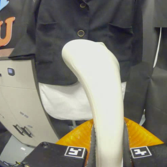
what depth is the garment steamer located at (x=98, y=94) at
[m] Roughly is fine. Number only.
0.11

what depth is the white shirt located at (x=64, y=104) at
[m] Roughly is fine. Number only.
0.41

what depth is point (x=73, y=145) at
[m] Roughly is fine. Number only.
0.08

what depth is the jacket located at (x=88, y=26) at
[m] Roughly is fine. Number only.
0.32

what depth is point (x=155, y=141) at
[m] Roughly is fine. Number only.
0.07

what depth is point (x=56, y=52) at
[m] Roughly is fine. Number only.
0.35

